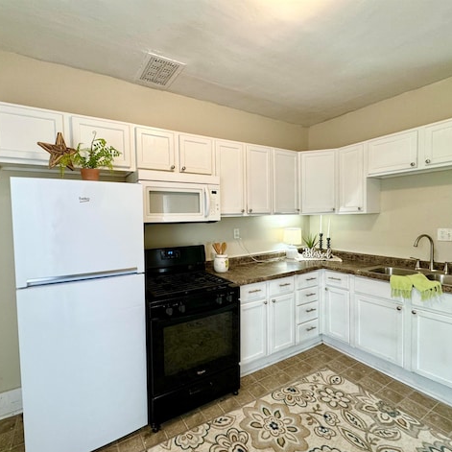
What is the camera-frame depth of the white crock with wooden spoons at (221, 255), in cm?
256.2
